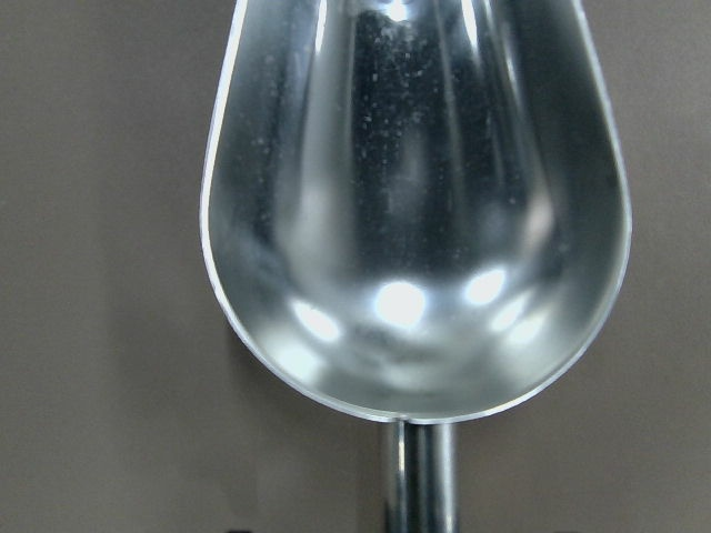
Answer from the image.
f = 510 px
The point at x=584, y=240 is 0.8 inches above the table.
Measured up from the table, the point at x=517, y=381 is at 1.4 inches.
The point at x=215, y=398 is 0.0 inches above the table.
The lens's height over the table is 6.3 inches.
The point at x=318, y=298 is 0.6 inches above the table.
